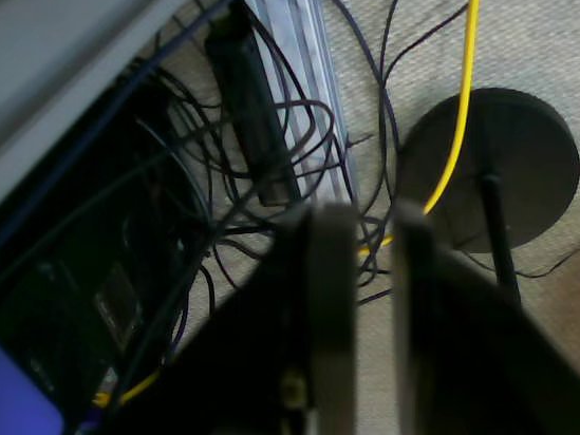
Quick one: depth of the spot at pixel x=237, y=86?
About 66.2 centimetres
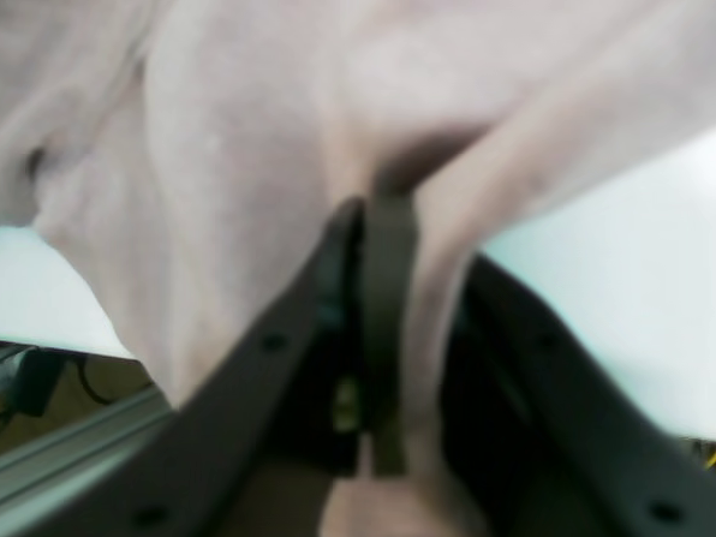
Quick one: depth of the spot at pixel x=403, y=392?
About 9.7 centimetres
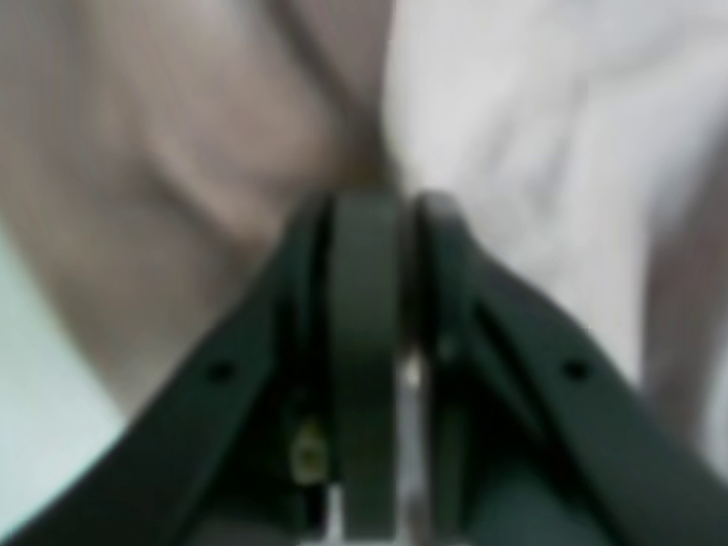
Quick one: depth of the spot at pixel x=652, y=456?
About 7.0 centimetres
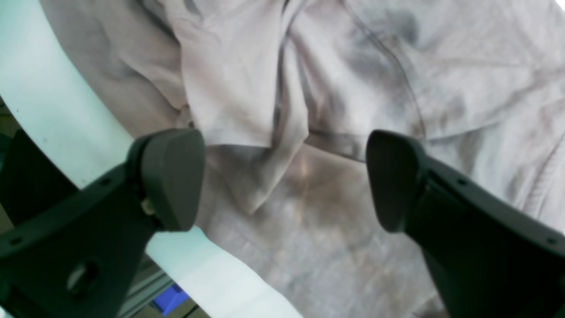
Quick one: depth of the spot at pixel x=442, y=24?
About 15.4 centimetres
